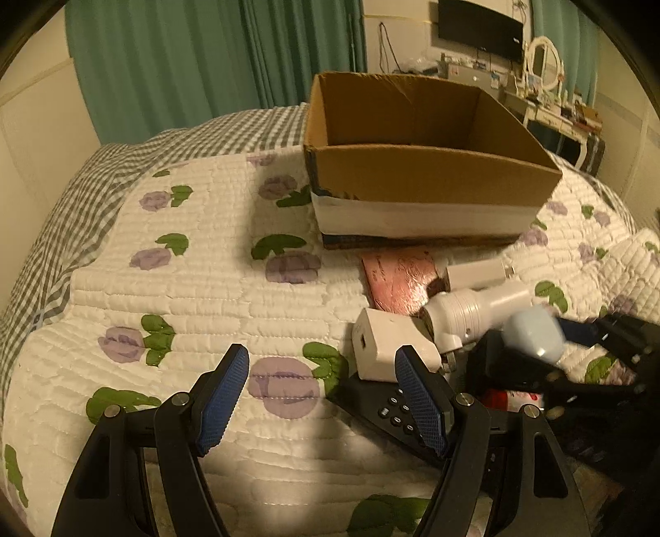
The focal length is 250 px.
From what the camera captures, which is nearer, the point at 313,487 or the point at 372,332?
the point at 313,487

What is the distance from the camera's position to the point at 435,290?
0.669 feet

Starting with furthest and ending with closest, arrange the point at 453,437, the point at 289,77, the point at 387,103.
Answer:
the point at 289,77 → the point at 387,103 → the point at 453,437

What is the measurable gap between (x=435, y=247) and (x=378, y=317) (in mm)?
108

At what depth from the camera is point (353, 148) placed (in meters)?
0.134

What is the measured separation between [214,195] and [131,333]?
191 mm

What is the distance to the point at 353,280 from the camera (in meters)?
0.218

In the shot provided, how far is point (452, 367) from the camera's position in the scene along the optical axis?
16.3cm

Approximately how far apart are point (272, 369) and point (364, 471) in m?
0.090

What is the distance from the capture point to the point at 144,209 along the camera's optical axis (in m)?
0.248

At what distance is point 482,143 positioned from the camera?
24.6cm

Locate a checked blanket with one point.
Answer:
[103, 165]

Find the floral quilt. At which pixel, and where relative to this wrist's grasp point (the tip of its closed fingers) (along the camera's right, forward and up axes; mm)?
[185,289], offset (-112, 61, 29)

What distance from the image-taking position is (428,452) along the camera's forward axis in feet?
0.376

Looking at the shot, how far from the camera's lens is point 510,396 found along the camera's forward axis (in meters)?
0.123

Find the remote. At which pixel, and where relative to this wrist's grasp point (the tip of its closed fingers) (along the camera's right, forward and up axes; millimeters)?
[396,413], offset (46, 3, -43)

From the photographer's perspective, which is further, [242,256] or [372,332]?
[242,256]

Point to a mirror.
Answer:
(544, 62)

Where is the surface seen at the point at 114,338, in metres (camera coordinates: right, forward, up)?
(-0.162, 0.148, -0.044)

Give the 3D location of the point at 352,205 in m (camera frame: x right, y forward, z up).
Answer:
(0.023, 0.173, 0.055)

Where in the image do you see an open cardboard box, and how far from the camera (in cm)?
(433, 173), 14.3 cm

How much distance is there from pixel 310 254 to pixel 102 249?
0.785 ft
